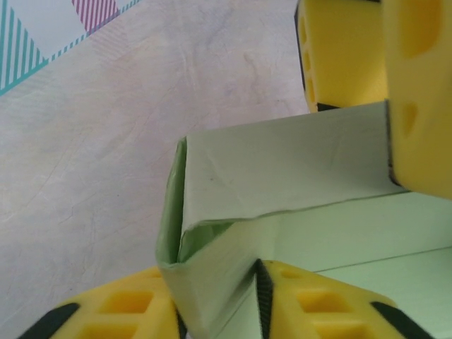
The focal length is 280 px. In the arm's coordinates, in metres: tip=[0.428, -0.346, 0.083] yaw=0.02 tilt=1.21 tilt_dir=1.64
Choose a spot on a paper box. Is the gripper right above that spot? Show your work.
Paper box: pixel (282, 170)
Going straight down, the gripper lands at: (224, 275)
Offset right in the image ~ 0.020 m
Offset up in the image ~ 0.013 m
Image right, in the arm's axes = (cos(yaw), sin(yaw)) = (cos(0.02), sin(0.02)) = (1.000, 0.020)
Image up, in the arm's axes = (-sin(yaw), cos(yaw)) = (-0.020, 1.000)
Move = offset right * image right + offset up * image up = 0.020 * (1.000, 0.020) + 0.013 * (-0.020, 1.000) = (0.020, 0.013) m
New position = tip + move = (0.428, -0.346) + (0.020, 0.013) = (0.448, -0.333) m
Length of the move = sqrt(0.020**2 + 0.013**2) = 0.024 m
Lined up (within 0.02 m)? 0.024 >= 0.02, so no
